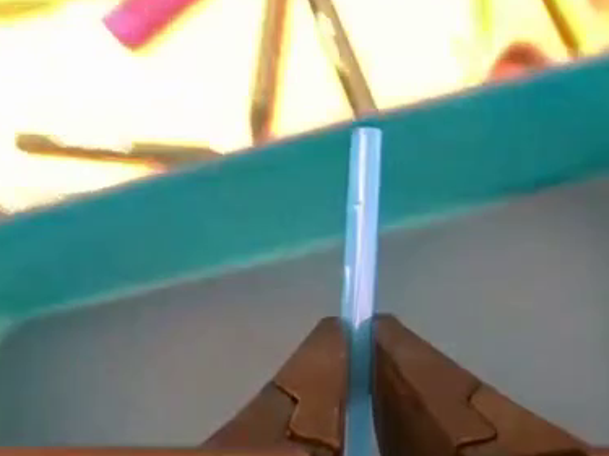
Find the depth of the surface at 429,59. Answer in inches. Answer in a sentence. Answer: Measured from the camera, the surface at 429,59 is 7.3 inches away.
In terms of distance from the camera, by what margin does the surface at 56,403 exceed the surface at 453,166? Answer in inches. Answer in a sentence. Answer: Seen from the camera, the surface at 56,403 lies further off than the surface at 453,166 by about 1.4 inches.
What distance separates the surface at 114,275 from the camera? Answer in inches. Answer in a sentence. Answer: The photo places the surface at 114,275 at a depth of 6.7 inches.
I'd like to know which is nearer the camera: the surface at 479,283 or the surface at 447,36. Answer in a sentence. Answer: Between the surface at 479,283 and the surface at 447,36, the one more in the foreground is the surface at 479,283.
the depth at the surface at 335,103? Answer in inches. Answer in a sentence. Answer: The camera is separated from the surface at 335,103 by 7.4 inches.
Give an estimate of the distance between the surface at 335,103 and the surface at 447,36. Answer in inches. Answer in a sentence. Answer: The segment joining the surface at 335,103 and the surface at 447,36 has a length of 1.8 inches.
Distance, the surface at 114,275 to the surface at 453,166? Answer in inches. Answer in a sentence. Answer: The 3D distance between the surface at 114,275 and the surface at 453,166 comes to 4.4 inches.
